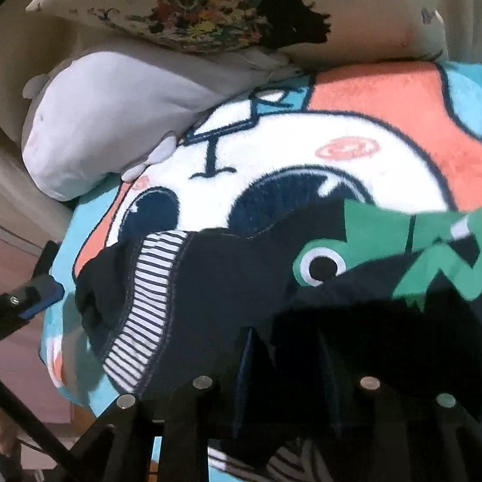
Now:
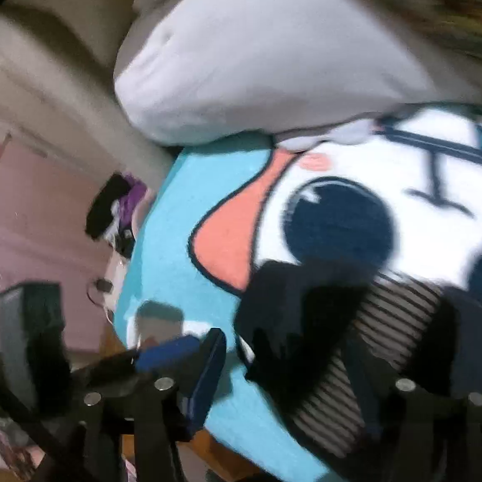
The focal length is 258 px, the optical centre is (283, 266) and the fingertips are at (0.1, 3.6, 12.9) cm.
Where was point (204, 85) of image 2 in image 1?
[61, 148]
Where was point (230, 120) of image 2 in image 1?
[86, 170]
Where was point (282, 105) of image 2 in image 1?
[106, 150]
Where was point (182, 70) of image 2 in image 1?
[51, 141]
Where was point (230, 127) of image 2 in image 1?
[89, 175]
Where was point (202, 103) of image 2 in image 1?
[64, 162]
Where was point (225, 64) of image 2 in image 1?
[70, 131]
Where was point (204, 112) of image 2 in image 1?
[68, 169]
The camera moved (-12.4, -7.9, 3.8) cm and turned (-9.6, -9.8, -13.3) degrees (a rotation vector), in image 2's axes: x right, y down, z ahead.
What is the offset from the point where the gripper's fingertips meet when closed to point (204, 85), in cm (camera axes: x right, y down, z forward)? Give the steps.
Same point in image 1: (61, 148)
Lens distortion: too large to triangulate
Depth by eye: about 17.3 cm
Right of the camera: about -6.8 cm
Down from the camera: about -15.6 cm
Offset = (right, down, depth) - fingertips = (-6.8, -15.6, 17.3) - (0.1, 3.6, 12.9) = (-6.9, -19.2, 4.4) cm
Between the fingers? no
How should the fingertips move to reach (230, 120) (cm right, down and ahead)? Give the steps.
Same point in image 1: (86, 170)
Lens distortion: too large to triangulate
Depth by eye: about 21.4 cm
Right of the camera: about -5.0 cm
Down from the camera: about -13.9 cm
Offset = (right, down, depth) - fingertips = (-5.0, -13.9, 21.4) - (0.1, 3.6, 12.9) = (-5.1, -17.5, 8.5) cm
Between the fingers? no
